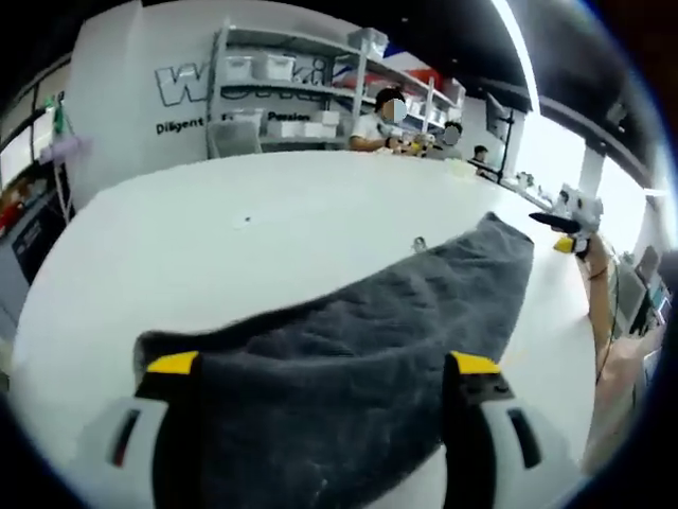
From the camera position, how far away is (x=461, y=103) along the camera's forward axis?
361.1 cm

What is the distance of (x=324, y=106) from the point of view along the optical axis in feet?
8.040

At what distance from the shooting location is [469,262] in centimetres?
26.6

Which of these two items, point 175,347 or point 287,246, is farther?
point 287,246

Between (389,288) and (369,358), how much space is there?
8.5 centimetres

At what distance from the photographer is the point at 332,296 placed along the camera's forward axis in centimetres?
19.5

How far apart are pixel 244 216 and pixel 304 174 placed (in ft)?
0.951

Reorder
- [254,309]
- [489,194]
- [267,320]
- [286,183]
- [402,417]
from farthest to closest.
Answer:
[489,194]
[286,183]
[254,309]
[267,320]
[402,417]

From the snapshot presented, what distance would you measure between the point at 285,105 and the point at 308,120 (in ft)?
1.276

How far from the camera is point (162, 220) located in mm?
303

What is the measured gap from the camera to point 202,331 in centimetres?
15.8

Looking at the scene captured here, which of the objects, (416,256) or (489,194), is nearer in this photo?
(416,256)

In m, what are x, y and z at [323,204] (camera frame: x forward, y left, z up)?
(0.403, 0.017, 0.092)

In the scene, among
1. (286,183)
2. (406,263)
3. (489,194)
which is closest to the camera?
(406,263)

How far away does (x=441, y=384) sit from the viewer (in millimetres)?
129

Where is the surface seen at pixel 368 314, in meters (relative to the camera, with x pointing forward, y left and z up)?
(0.185, -0.030, -0.052)

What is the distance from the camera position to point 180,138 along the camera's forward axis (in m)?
1.627

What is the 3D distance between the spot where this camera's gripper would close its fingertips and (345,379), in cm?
3.2

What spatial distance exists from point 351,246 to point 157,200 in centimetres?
43.7

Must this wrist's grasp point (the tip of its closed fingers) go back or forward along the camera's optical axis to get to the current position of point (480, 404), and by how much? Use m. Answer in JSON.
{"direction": "back", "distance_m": 0.070}

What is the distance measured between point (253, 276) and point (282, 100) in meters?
2.660

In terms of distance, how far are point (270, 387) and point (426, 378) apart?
10.8cm

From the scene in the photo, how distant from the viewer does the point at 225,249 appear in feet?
0.841

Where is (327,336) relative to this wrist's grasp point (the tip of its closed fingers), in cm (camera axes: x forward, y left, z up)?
(3.6, 0.1, -1.2)

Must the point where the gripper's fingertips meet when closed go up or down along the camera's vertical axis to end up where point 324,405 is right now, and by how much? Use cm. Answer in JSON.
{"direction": "down", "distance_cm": 4.1}

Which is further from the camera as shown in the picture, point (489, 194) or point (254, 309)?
point (489, 194)

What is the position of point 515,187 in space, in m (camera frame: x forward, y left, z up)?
(2.174, -2.508, 0.922)
